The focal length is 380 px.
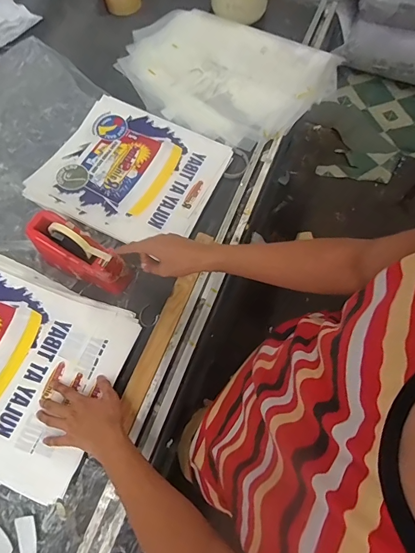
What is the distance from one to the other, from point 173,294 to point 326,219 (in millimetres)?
1249

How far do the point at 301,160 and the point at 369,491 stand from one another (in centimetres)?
184.4

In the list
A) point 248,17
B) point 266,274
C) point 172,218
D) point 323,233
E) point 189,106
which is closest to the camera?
point 266,274

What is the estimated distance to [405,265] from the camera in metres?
0.308

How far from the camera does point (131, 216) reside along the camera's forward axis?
33.35 inches

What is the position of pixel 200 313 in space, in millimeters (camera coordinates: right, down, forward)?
(-13, 74, 751)

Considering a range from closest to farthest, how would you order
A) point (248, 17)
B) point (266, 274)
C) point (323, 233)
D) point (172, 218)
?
point (266, 274), point (172, 218), point (248, 17), point (323, 233)

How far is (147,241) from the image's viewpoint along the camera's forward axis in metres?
0.681

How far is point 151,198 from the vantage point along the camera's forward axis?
87.0 centimetres

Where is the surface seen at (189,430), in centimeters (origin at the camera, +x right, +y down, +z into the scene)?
(-3.6, 31.7, 77.6)

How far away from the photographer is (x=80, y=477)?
2.190ft

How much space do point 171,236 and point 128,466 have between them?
1.225 feet

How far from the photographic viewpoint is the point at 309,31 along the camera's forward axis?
3.722ft

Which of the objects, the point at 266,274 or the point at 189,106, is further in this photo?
the point at 189,106

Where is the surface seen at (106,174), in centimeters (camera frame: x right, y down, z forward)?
(-23.9, -24.1, 89.6)

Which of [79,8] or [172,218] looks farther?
[79,8]

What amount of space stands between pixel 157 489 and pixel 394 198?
169.5cm

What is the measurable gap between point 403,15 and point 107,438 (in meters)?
2.018

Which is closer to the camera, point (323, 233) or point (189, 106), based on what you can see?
point (189, 106)

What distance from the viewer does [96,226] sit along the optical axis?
82.7cm

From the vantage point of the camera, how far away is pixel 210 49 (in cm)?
103.3

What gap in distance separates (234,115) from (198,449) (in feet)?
2.663

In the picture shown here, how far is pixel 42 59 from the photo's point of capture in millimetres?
1041
